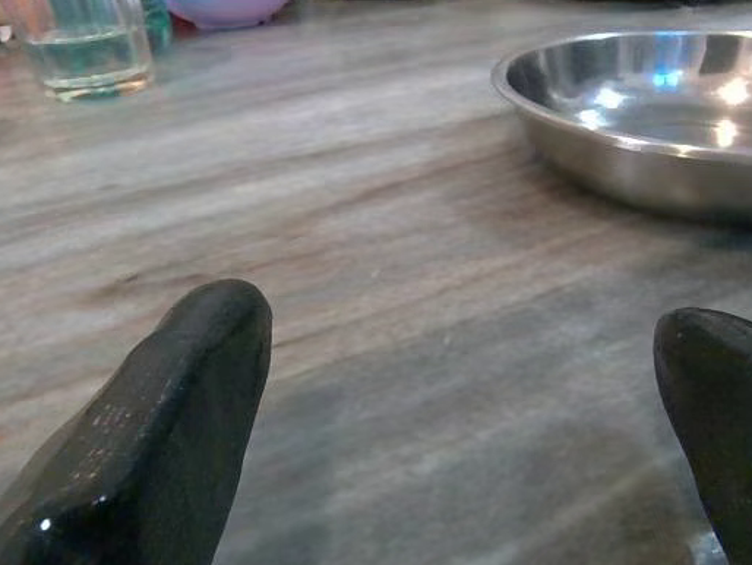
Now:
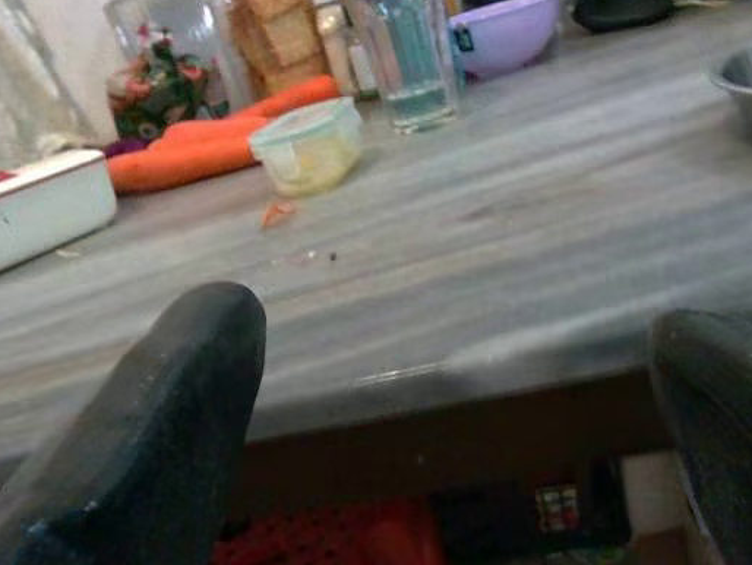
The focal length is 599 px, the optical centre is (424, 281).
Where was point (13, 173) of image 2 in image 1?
out of view
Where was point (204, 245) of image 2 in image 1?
out of view
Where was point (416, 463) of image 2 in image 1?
out of view
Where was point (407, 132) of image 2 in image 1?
[65, 99]
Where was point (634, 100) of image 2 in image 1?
[391, 95]
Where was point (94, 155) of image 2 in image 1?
out of view
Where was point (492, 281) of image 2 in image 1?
hidden
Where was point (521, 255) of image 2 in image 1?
hidden
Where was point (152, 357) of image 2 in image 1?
on the gripper
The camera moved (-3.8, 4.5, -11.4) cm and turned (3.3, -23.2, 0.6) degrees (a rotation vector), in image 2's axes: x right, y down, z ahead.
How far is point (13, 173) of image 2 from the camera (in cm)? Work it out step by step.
Same point in image 1: out of view, so can't triangulate
Depth by eye ≈ 48.5 cm
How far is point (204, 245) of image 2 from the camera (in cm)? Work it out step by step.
Same point in image 1: out of view, so can't triangulate
Depth by eye ≈ 38.1 cm
